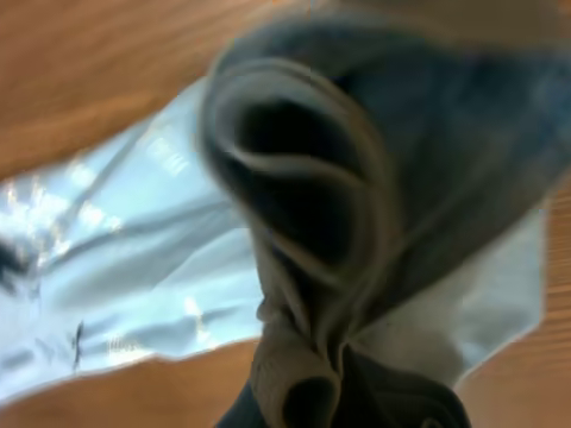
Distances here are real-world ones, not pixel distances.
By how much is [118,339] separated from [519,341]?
0.283 m

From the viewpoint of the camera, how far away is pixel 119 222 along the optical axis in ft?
0.780

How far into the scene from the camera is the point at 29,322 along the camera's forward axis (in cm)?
28.9

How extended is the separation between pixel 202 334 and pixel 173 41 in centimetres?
19.9

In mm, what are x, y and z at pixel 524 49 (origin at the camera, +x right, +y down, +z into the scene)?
(95, -65, 147)

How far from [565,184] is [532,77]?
0.187ft

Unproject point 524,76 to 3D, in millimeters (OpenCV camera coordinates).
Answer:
(99, -57, 153)

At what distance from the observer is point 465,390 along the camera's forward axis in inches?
10.87

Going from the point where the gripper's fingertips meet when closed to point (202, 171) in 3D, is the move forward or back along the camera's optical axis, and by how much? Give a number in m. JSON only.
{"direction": "forward", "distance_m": 0.110}

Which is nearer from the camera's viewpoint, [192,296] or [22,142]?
[22,142]

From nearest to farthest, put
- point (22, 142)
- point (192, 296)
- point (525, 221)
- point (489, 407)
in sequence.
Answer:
point (525, 221) < point (22, 142) < point (192, 296) < point (489, 407)

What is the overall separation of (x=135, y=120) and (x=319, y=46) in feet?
0.328

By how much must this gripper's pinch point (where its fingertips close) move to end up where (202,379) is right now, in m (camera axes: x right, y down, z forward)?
(-0.075, 0.107, 0.237)

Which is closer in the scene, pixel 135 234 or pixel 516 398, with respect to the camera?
pixel 135 234

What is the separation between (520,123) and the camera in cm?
16.5

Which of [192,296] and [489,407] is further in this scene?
[489,407]

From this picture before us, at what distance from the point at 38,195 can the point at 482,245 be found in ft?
0.843

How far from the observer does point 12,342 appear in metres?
0.309

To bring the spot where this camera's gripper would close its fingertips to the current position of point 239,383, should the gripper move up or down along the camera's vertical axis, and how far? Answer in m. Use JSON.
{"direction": "down", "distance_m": 0.107}

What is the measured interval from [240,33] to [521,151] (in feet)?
0.449

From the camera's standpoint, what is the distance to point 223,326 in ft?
0.896

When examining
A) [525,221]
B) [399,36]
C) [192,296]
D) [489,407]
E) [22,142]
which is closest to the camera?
[399,36]

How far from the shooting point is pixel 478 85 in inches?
6.24

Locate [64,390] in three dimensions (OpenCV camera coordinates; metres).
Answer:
(-0.215, 0.173, 0.387)

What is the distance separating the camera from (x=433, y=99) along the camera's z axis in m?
0.165

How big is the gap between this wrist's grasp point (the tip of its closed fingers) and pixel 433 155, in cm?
12.3

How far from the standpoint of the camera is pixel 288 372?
72mm
